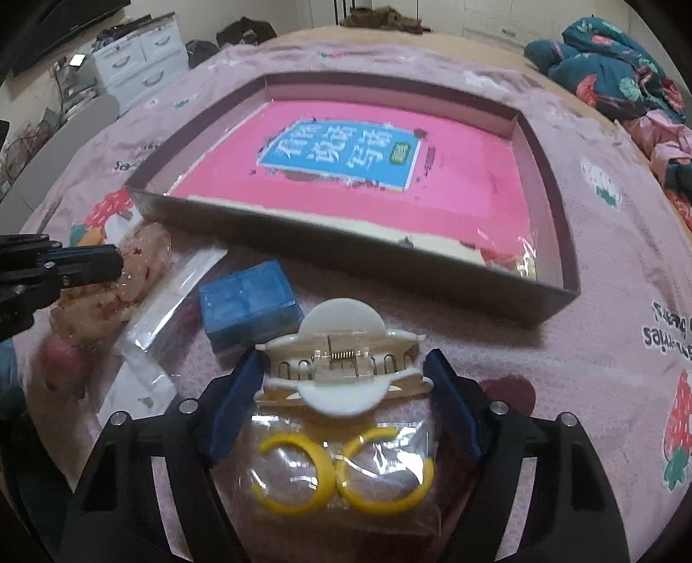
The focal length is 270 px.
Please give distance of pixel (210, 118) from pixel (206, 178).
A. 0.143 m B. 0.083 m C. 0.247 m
B

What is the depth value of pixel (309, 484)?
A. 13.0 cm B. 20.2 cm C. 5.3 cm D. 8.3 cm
D

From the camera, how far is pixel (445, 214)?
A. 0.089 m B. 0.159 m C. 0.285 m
B

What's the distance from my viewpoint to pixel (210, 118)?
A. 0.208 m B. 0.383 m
A

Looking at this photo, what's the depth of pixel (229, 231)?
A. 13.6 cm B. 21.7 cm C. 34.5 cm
A

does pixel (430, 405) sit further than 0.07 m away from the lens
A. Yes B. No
A

